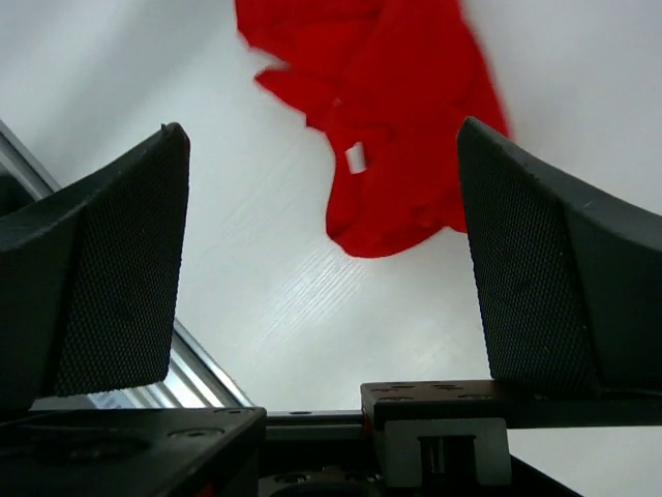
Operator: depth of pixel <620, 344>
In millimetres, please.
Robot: About 73 millimetres
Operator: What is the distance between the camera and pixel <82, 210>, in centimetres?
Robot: About 8.0 centimetres
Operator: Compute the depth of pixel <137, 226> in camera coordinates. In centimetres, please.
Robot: About 9.7 centimetres
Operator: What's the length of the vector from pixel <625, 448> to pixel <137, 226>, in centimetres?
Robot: About 43.9 centimetres
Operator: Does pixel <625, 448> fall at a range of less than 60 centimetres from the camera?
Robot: Yes
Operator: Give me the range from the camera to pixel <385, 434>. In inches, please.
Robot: About 3.1 inches
